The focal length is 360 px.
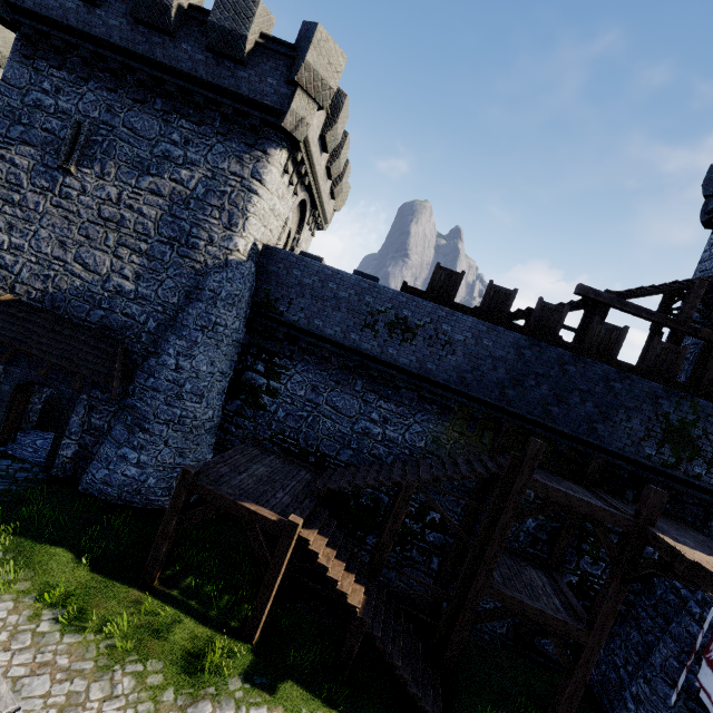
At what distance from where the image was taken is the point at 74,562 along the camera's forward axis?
9031 mm

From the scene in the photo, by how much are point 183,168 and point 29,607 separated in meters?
12.8

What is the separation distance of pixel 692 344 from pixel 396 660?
17.8 metres

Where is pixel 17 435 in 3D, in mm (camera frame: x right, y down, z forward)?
(-12608, 2919, 13250)

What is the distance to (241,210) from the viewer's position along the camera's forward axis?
1235cm

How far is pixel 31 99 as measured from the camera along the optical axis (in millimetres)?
12188

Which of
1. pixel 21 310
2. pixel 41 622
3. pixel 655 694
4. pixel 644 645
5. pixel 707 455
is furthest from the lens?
pixel 21 310

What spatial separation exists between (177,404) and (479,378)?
10.4 m

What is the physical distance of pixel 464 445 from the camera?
13.1 metres

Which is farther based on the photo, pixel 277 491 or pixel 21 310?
pixel 21 310

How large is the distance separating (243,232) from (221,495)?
860 centimetres

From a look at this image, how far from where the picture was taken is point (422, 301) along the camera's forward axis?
1291 cm

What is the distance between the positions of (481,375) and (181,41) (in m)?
15.0

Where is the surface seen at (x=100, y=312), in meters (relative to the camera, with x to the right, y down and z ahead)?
(-8.96, -1.54, 12.50)

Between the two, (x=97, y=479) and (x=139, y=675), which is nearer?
(x=139, y=675)

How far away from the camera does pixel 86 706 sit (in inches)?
252

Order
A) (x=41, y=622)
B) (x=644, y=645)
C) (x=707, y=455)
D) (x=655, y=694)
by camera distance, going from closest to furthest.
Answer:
(x=41, y=622)
(x=655, y=694)
(x=644, y=645)
(x=707, y=455)

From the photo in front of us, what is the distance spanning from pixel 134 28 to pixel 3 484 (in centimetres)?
1511

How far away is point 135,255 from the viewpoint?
12.4 metres

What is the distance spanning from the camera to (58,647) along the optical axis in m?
7.21

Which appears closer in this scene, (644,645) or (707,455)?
(644,645)

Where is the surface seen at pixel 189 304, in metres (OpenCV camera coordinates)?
(-5.80, -1.80, 12.41)

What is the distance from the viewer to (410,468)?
430 inches
